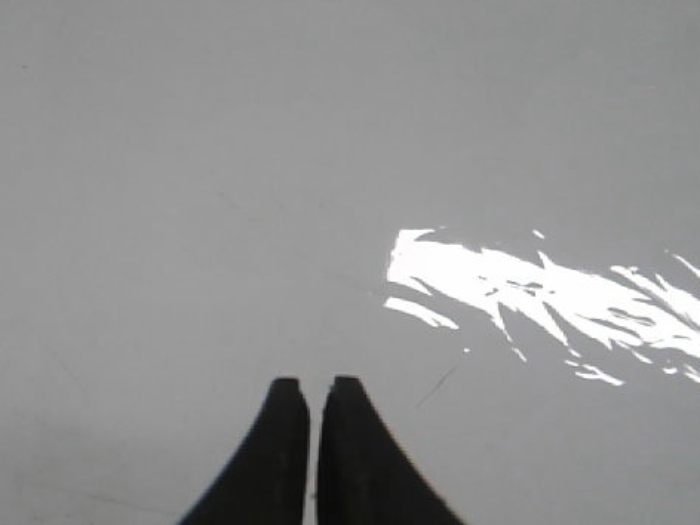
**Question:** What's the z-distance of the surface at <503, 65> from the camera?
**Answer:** 26.9 cm or so.

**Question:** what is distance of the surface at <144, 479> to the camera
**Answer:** 20.3 cm or so.

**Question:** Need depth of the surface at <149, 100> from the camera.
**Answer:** Depth: 24.8 cm.

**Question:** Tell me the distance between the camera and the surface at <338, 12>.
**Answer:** I'd estimate 27.0 cm.

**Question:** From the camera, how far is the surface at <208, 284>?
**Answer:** I'd estimate 22.6 cm.

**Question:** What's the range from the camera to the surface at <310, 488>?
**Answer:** Close to 9.8 cm.

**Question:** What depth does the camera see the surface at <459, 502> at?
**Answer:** The surface at <459, 502> sits about 21.1 cm away.

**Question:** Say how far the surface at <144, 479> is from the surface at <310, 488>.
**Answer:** Approximately 12.0 cm.

